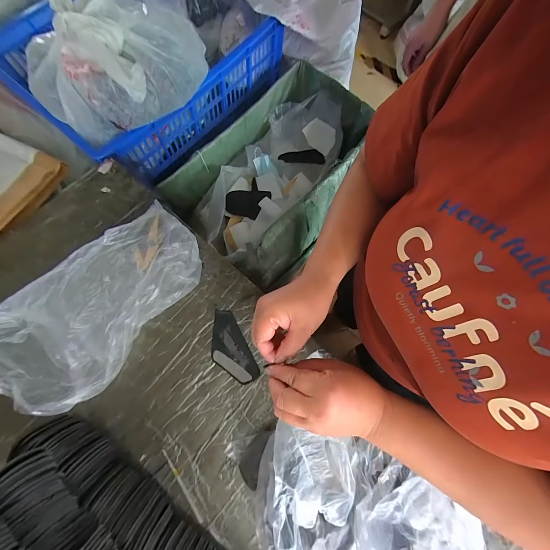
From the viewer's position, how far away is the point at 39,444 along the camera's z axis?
1.240 feet

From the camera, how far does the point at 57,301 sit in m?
0.423

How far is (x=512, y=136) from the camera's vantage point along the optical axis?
17.2 centimetres

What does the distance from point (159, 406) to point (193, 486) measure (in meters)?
0.142

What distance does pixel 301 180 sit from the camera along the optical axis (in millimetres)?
783

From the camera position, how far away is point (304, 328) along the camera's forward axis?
0.296 m

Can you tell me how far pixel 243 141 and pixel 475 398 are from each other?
33.27 inches

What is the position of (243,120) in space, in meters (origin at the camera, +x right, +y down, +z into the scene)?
(-0.091, -0.448, 0.757)

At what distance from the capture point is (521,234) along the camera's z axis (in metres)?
0.178

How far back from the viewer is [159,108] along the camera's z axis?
21.72 inches

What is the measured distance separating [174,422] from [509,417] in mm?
469

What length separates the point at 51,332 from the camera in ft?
1.386

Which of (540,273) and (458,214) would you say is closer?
(540,273)

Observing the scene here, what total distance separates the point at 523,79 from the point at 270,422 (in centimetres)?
51.6

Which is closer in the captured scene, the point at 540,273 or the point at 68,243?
the point at 540,273

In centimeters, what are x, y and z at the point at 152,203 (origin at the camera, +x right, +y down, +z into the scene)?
(-26.4, -15.5, 56.7)

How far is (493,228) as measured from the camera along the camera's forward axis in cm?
19.0

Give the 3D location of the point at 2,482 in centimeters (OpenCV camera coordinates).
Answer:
(-30.4, 23.2, 29.2)

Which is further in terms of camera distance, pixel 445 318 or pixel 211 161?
pixel 211 161

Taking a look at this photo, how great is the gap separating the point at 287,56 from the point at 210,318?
33.42 inches

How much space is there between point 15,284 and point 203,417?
1.481ft

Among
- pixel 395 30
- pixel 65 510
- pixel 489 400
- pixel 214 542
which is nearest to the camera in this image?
pixel 489 400

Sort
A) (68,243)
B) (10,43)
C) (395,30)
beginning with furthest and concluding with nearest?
(395,30) → (10,43) → (68,243)
